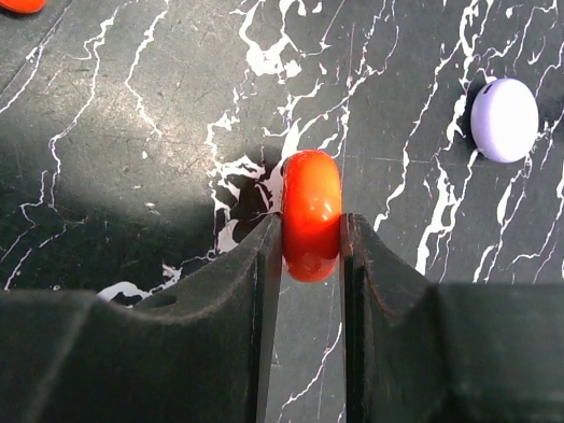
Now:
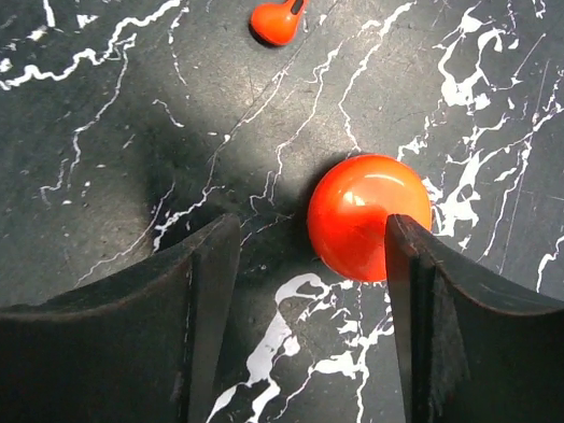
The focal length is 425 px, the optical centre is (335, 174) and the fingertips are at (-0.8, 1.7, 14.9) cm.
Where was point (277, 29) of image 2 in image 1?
out of view
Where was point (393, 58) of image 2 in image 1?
[185, 26]
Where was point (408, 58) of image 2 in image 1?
[203, 26]
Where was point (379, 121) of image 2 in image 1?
[179, 98]
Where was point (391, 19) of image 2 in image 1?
out of view
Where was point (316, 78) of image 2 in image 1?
[90, 53]
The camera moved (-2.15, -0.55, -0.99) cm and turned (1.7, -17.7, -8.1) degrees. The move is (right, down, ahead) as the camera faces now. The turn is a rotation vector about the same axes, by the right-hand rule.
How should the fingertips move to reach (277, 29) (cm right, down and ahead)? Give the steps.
In image 1: out of view, so can't triangulate
Depth by eye ≈ 14.9 cm
Right of the camera = (x − centre x) × depth / focal length = (277 − 335) × 14.9 / 425 = -2.0 cm
Down from the camera = (y − centre y) × depth / focal length = (29 − 174) × 14.9 / 425 = -5.1 cm
From the fingertips = (right, down, depth) − fingertips = (-2.0, -5.1, 14.9) − (-0.8, 1.7, 14.9) = (-1.2, -6.8, 0.0) cm
Would the fingertips close on that exact spot? no
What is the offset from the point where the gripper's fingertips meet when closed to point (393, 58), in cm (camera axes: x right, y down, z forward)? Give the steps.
In image 1: (185, 26)
Lens distortion: small
With the camera's turn undone = (185, 26) rotated by (-1.7, 17.7, 8.1) degrees = (342, 38)
Disparity in x = 342 − 393 = -51 px
Pixels from centre = 342 − 335 = 7 px
Depth = (focal length × move right − pixels from centre × move ahead) / disparity = (425 × (-2.15) − 7 × (-0.99)) / (-51) = (-913.75 − (-6.93)) / (-51) = -906.82 / (-51) = 17.8 cm
Right of the camera = (x − centre x) × depth / focal length = (393 − 335) × 17.8 / 425 = 2.4 cm
Down from the camera = (y − centre y) × depth / focal length = (58 − 174) × 17.8 / 425 = -4.9 cm
From the fingertips = (right, down, depth) − fingertips = (2.4, -4.9, 17.8) − (-0.8, 1.7, 14.9) = (3.2, -6.6, 2.9) cm
Would the fingertips close on that exact spot? no
